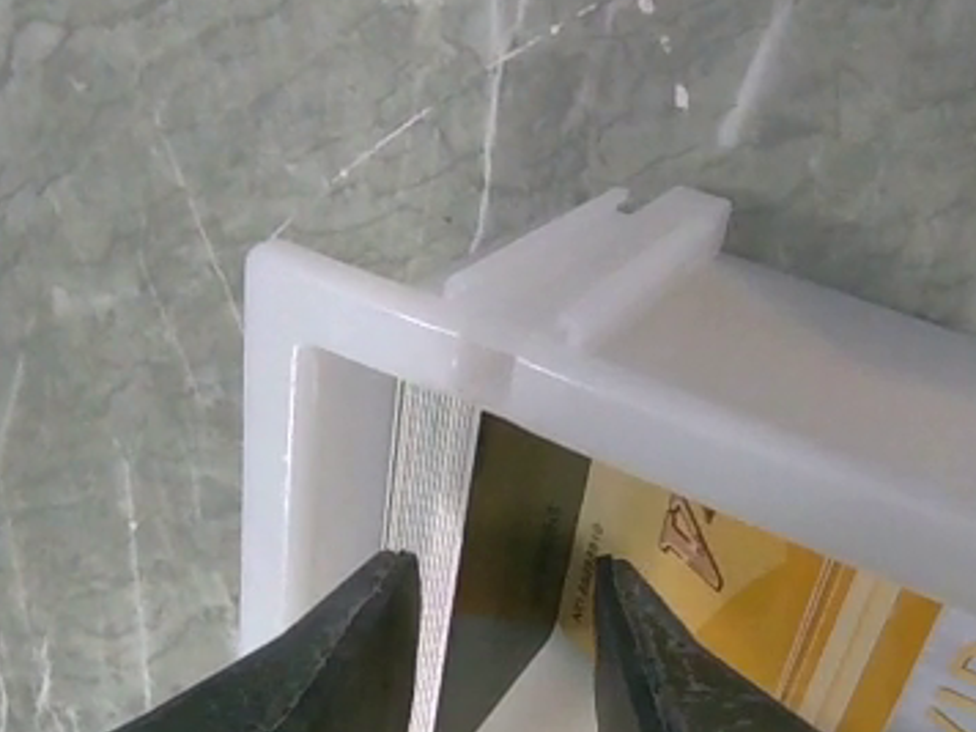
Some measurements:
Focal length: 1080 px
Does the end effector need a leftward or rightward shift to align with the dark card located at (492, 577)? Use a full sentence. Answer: Aligning the TCP with the dark card located at (492, 577) requires a shift to the left.
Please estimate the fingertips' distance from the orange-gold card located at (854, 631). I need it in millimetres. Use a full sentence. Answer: The Euclidean distance from the gripper fingertips to the orange-gold card located at (854, 631) is 58 mm.
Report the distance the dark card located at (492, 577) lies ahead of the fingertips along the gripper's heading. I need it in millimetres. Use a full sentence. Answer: For the fingertips to be even with the dark card located at (492, 577), the arm must advance 18 mm.
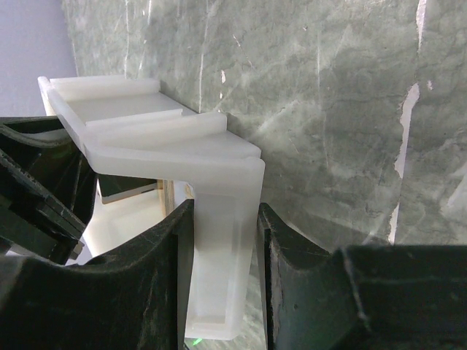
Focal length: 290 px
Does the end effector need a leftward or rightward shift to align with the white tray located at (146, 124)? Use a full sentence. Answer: Aligning the TCP with the white tray located at (146, 124) requires a shift to the left.
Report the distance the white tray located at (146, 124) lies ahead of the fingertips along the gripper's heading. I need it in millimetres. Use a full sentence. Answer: For the fingertips to be even with the white tray located at (146, 124), the arm must advance 30 mm.
